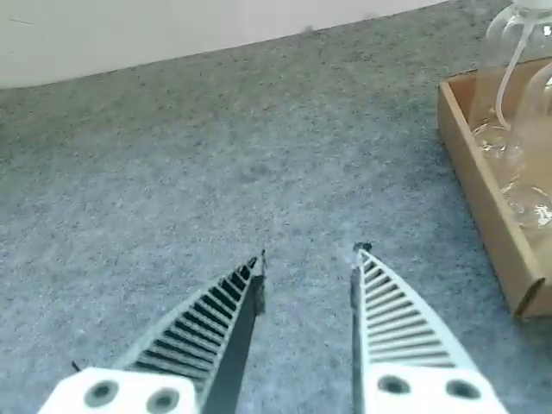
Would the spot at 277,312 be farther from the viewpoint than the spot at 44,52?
Nope.
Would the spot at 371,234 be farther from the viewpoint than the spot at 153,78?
Nope.
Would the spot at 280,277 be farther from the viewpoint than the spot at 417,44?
Nope.
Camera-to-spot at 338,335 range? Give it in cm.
21.0 centimetres.
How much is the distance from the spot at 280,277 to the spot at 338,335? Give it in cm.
5.0 centimetres.
